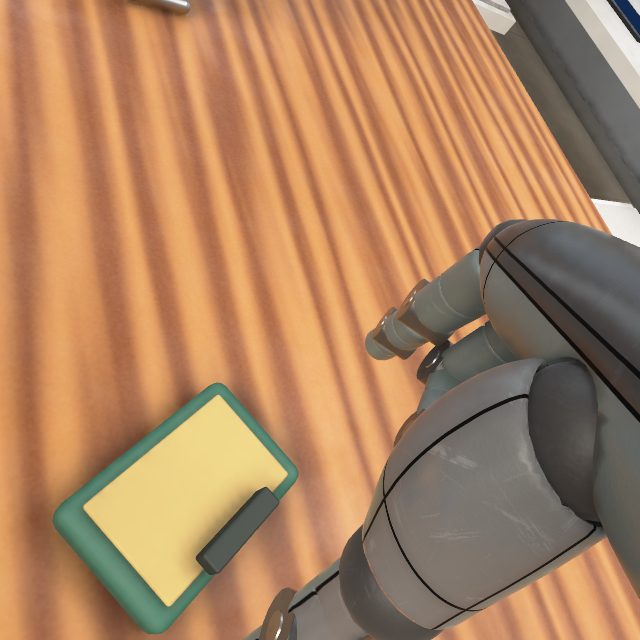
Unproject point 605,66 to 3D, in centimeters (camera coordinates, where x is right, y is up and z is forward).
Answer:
(180.6, 160.4, 323.0)

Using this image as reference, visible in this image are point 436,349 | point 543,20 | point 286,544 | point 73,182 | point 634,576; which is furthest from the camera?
point 543,20

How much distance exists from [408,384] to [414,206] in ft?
0.80

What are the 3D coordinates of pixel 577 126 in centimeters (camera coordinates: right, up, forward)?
(164.1, 123.3, 325.3)

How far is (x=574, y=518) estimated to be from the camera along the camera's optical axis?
80 mm

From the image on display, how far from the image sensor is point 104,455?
1.052 feet

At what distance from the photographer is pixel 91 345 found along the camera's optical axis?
0.35 m

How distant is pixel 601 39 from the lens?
5.508ft

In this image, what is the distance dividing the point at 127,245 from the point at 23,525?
0.678 feet

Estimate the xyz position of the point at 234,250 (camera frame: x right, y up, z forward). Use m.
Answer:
(-0.075, 0.061, 0.448)

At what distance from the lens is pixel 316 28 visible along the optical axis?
0.69 meters

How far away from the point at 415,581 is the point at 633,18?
7.961 feet

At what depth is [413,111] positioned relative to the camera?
28.47 inches

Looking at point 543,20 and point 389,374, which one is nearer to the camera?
point 389,374

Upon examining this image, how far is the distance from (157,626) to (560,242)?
278 millimetres

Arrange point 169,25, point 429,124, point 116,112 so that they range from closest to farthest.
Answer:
point 116,112
point 169,25
point 429,124

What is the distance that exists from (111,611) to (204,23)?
577 mm

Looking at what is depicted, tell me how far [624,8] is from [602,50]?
399 mm

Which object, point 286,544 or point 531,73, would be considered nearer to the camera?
point 286,544

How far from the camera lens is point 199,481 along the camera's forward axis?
31.0 centimetres

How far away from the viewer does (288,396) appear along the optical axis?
407 mm

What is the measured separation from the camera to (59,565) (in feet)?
0.93

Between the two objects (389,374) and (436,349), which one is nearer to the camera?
(436,349)
